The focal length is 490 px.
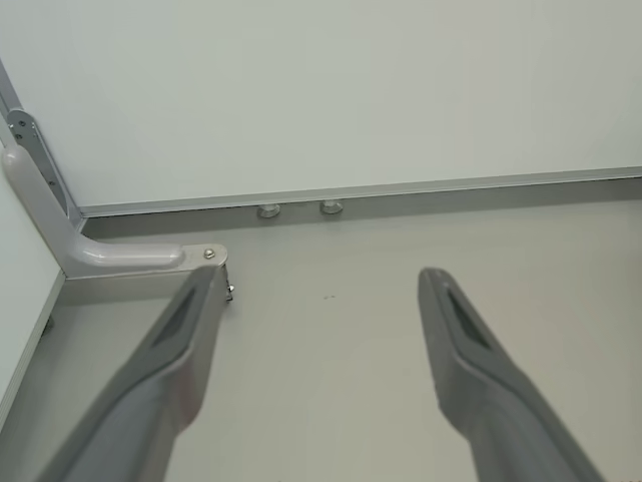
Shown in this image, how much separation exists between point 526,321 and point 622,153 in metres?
0.334

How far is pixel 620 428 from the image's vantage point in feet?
1.810

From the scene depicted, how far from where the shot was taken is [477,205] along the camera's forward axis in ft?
2.922

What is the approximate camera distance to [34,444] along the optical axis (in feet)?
1.835

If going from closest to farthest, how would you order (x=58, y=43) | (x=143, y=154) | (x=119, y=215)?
(x=58, y=43) → (x=143, y=154) → (x=119, y=215)

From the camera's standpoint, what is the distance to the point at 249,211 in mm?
907

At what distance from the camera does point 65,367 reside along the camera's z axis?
0.650m

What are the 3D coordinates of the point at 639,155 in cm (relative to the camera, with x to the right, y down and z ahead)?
(50.9, -13.5, 79.9)

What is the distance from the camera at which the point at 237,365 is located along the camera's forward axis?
641 mm

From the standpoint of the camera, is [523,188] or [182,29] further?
[523,188]

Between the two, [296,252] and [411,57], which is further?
[296,252]

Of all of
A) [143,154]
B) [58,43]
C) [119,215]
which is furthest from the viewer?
[119,215]

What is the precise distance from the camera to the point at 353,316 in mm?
702

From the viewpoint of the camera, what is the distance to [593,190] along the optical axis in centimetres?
90.9

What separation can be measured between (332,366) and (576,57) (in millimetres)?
534

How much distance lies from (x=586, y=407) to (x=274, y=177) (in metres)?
0.534

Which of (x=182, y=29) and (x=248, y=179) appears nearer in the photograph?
(x=182, y=29)

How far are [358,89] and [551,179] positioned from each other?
362 millimetres

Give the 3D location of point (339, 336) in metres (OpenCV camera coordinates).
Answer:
(0.025, 0.134, 0.674)

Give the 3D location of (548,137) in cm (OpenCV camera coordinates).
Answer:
(34.6, -15.6, 76.8)

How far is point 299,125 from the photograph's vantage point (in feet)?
2.375

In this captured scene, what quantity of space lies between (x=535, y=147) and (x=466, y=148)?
0.361ft

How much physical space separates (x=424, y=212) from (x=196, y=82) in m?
0.437
